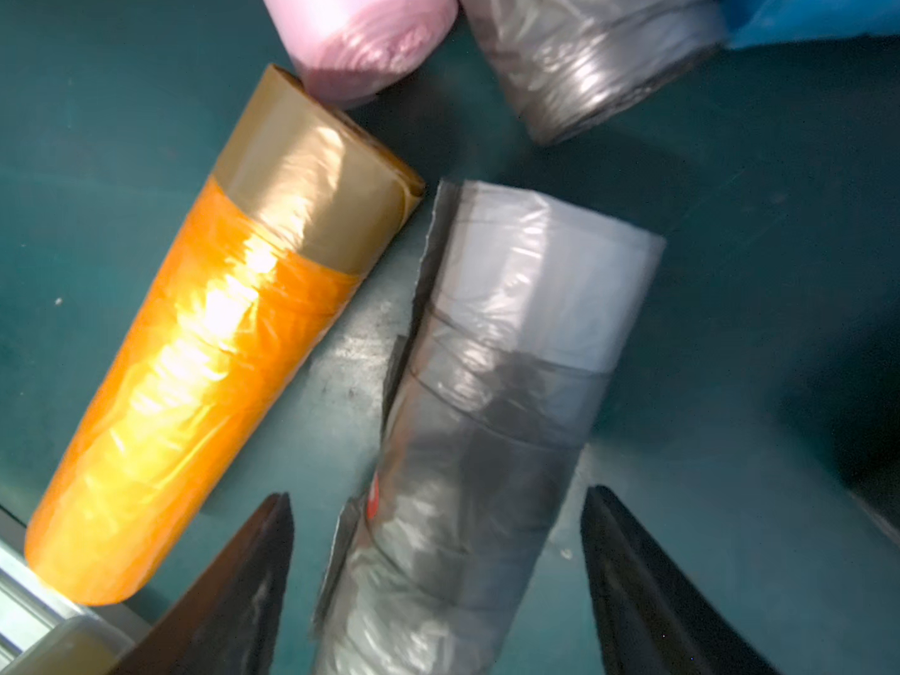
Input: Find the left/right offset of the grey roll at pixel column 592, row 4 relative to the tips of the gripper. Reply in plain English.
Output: The lateral offset of the grey roll at pixel column 592, row 4 from the gripper fingertips is 27 mm to the right.
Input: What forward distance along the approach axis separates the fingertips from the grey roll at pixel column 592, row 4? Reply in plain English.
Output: Depth-wise, along the approach, the grey roll at pixel column 592, row 4 lies in front of the fingers by 28 mm.
